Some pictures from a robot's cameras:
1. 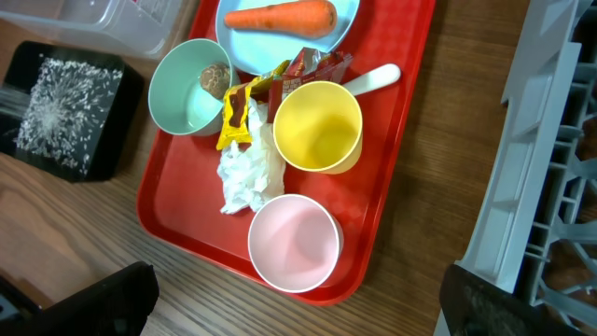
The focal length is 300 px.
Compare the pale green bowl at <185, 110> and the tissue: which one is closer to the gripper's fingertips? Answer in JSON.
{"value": "tissue"}

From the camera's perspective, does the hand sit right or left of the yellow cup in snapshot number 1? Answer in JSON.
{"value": "left"}

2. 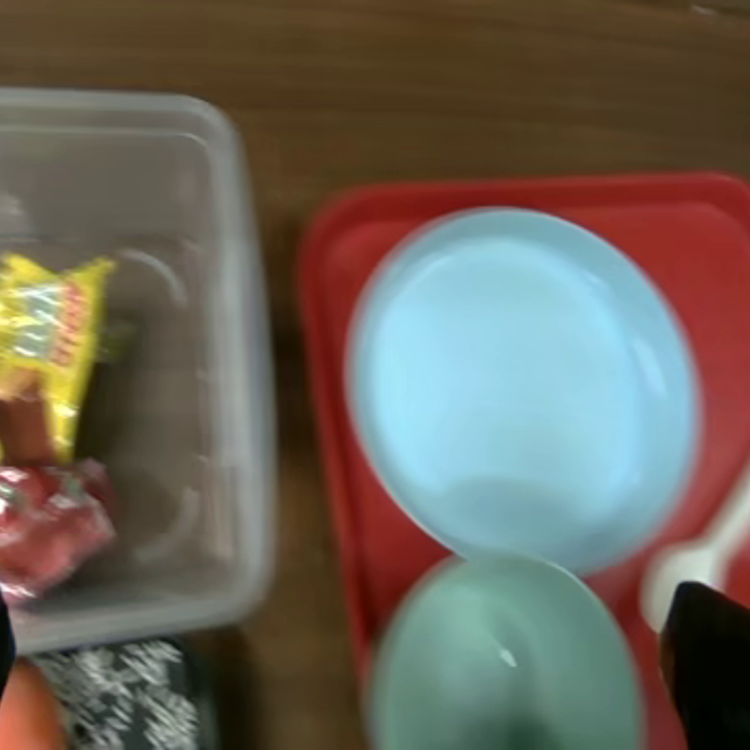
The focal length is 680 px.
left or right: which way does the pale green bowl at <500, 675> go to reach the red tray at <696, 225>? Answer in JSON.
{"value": "right"}

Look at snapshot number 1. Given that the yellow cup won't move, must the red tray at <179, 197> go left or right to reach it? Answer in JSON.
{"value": "right"}

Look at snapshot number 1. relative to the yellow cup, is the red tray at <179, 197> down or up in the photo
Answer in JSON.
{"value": "down"}

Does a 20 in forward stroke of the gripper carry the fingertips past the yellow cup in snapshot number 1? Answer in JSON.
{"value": true}

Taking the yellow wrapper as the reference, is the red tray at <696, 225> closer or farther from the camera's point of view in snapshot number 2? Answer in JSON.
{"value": "farther"}

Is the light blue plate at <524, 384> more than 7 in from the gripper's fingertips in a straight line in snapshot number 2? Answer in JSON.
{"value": true}

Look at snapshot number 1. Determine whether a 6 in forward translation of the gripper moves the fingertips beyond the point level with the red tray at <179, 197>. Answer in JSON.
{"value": false}

